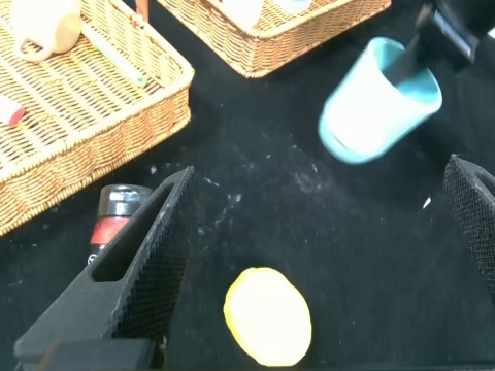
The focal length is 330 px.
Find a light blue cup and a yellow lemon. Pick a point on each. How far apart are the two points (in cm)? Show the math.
Light blue cup: pixel (375, 111), depth ≈ 27.4 cm
Yellow lemon: pixel (265, 308), depth ≈ 25.2 cm
Difference across the image ≈ 17.7 cm
Depth difference = 27.4 - 25.2 = 2.2 cm
Straight-line distance = √(difference across the image² + depth difference²) = √(17.7² + 2.2²) = 17.8 cm
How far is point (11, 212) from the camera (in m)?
0.267
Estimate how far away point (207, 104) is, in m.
0.401
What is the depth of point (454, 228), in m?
0.407
